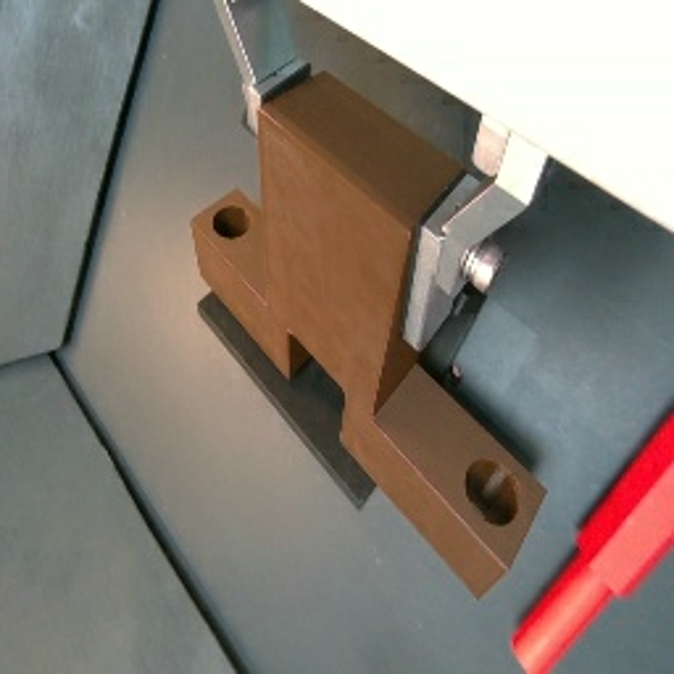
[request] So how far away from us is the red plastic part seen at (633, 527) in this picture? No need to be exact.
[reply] ~15 cm
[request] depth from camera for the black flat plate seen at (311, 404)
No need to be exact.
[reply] ~20 cm
